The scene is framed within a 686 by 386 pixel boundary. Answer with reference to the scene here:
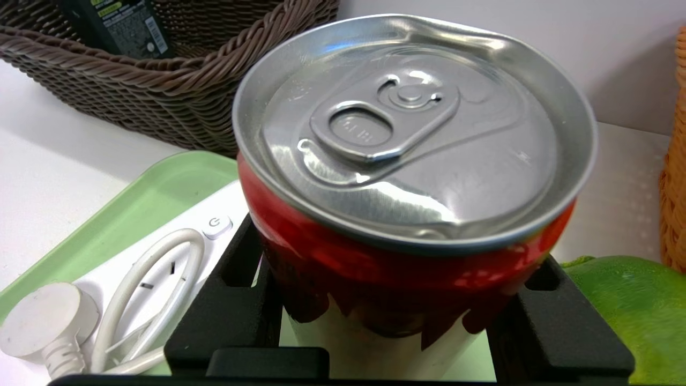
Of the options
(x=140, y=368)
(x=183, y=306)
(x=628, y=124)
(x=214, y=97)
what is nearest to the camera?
(x=140, y=368)

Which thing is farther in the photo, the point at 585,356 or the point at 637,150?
the point at 637,150

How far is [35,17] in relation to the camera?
316mm

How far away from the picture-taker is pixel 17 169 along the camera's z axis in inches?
11.38

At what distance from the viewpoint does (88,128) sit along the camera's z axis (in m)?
0.32

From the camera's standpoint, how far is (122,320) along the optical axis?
0.16 metres

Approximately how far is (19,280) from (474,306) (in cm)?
25.9

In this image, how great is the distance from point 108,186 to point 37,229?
5.2 cm

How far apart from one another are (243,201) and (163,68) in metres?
0.08

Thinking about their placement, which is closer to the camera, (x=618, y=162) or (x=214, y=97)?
(x=214, y=97)

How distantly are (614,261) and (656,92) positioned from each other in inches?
7.57

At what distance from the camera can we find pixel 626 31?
23.1 cm

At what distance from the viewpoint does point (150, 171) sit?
0.26m

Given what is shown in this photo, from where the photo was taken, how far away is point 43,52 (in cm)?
20.4

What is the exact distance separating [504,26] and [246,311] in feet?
0.92

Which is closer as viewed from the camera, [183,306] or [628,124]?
[183,306]

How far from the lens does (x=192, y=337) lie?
0.226 feet

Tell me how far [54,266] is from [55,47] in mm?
133

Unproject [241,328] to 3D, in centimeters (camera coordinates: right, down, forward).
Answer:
(-2.1, 2.7, 7.1)

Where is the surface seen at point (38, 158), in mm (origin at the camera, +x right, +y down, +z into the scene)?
(-265, -32, 297)

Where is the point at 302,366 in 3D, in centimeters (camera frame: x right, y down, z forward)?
(-0.8, 3.0, 6.1)

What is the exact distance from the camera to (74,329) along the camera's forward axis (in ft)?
0.47

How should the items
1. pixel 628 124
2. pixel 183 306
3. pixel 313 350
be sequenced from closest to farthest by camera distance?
pixel 313 350, pixel 183 306, pixel 628 124
